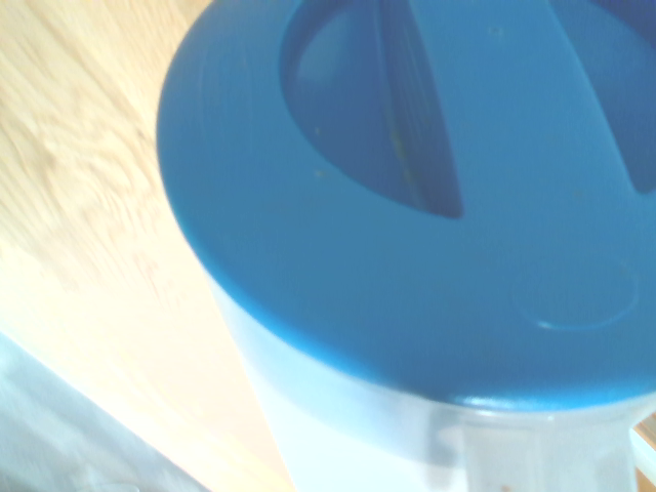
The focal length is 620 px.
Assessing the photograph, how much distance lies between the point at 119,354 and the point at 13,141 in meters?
0.152

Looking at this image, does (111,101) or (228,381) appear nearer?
(111,101)

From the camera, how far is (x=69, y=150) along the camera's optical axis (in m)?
0.338

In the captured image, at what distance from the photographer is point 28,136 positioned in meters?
0.330

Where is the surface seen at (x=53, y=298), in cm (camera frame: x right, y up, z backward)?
(-16.6, -3.5, -37.7)

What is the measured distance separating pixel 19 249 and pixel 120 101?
0.107 metres

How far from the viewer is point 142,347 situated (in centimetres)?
41.0

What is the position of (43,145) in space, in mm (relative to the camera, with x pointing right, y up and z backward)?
(-152, 51, -334)

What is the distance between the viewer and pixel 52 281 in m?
0.372

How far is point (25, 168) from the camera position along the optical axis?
337 millimetres

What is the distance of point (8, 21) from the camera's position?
0.994 ft

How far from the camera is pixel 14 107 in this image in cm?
32.2

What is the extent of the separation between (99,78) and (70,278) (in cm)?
12.4

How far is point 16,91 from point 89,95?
35 mm

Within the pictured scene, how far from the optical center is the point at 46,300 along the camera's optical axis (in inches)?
14.83

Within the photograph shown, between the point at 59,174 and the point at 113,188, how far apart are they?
0.092ft

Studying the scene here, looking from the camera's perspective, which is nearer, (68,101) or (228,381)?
(68,101)

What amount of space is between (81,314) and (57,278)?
0.029 metres

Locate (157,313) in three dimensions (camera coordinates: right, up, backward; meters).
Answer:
(-0.111, -0.047, -0.402)

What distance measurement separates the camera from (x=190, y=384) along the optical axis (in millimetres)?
443

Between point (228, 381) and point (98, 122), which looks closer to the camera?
point (98, 122)
